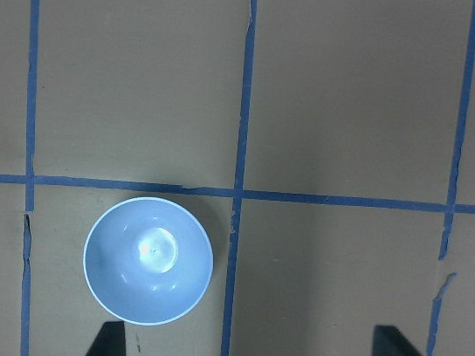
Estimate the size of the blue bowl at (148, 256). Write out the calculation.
Real size ≈ 13.6 cm
Edge pixels: (83, 261), (212, 261)
Apparent size = 212 - 83 = 129 px
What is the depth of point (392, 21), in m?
0.442
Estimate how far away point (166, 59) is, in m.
0.454
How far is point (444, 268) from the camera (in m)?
0.468
